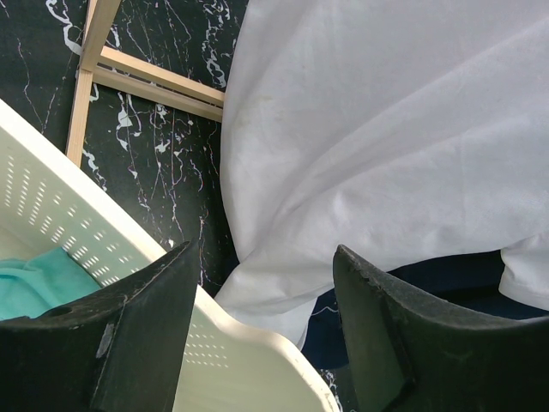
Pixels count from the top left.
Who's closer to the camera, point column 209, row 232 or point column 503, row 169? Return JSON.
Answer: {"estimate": "point column 503, row 169"}
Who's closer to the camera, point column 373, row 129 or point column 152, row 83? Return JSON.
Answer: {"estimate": "point column 373, row 129"}
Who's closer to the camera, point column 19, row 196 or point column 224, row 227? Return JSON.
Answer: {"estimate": "point column 19, row 196"}
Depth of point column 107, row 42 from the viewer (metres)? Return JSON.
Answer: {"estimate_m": 0.375}
